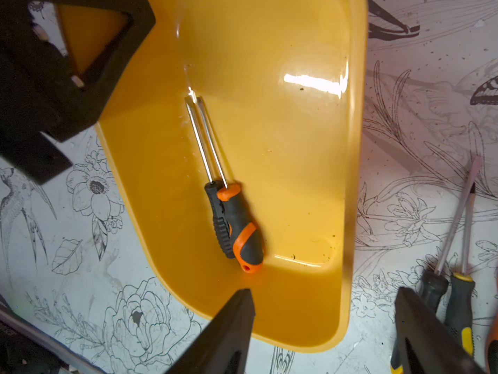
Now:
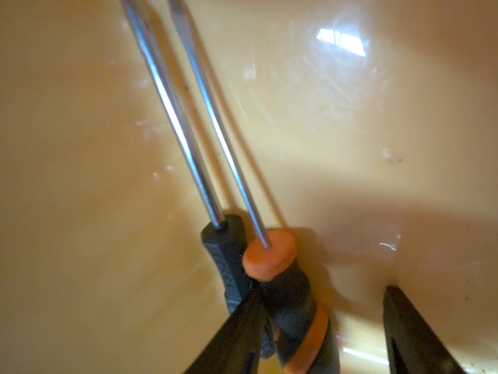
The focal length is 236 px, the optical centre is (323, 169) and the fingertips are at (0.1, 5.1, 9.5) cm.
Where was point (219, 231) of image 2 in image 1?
[211, 184]
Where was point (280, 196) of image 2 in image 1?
[233, 169]
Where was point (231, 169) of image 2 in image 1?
[216, 160]
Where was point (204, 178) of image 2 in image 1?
[208, 164]
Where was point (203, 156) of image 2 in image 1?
[207, 154]
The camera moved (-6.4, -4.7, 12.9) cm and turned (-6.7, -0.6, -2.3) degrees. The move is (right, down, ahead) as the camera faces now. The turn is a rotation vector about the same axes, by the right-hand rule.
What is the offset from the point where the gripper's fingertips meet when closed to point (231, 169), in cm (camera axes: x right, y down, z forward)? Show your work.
Match in image 1: (216, 160)
Lens distortion: small, but non-square pixels can throw off triangulation
Depth ≈ 8.3 cm
Right of the camera = (x - centre x) * depth / focal length = (231 - 323) * 8.3 / 236 = -3.2 cm
Down from the camera = (y - centre y) * depth / focal length = (169 - 169) * 8.3 / 236 = 0.0 cm
Offset = (right, down, depth) - fingertips = (-3.2, 0.0, 8.3) - (0.1, 5.1, 9.5) = (-3.3, -5.1, -1.2) cm
If I closed now, would that point be between the fingertips? no
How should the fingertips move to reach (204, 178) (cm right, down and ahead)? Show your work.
Match in image 1: (208, 164)
Lens distortion: small, but non-square pixels can throw off triangulation
Depth ≈ 8.4 cm
Right of the camera = (x - centre x) * depth / focal length = (204 - 323) * 8.4 / 236 = -4.2 cm
Down from the camera = (y - centre y) * depth / focal length = (178 - 169) * 8.4 / 236 = 0.3 cm
Offset = (right, down, depth) - fingertips = (-4.2, 0.3, 8.4) - (0.1, 5.1, 9.5) = (-4.3, -4.8, -1.1) cm
If I closed now, would that point be between the fingertips? no
